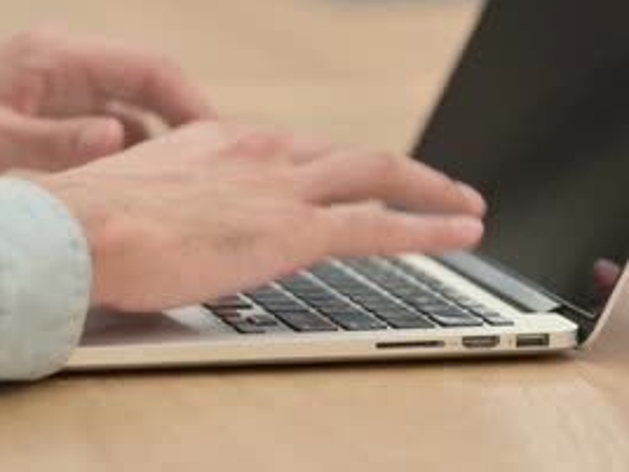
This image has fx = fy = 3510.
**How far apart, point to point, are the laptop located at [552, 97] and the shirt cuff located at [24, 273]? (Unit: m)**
Around 0.29 metres, point to point.

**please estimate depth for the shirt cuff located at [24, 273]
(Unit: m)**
It's 1.23 metres away.

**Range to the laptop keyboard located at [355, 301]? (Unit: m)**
That's 1.34 metres.

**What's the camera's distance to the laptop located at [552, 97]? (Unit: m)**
Estimated at 1.43 metres.

